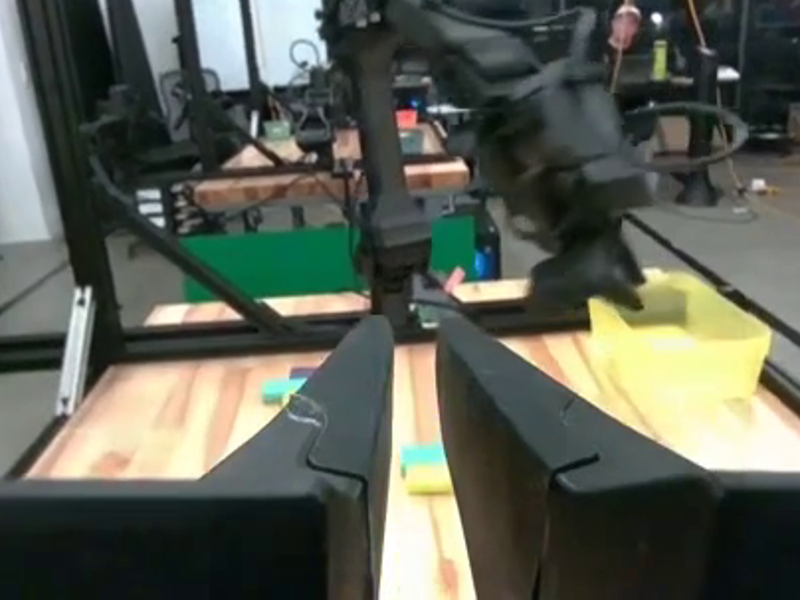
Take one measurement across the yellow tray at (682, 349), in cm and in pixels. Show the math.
Actual span ~ 18.6 cm
Edges: (593, 336), (771, 336)
Span in the image = 771 - 593 = 178 px
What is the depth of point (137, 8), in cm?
482.2
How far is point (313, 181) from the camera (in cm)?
182.0
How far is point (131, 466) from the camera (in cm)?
59.9
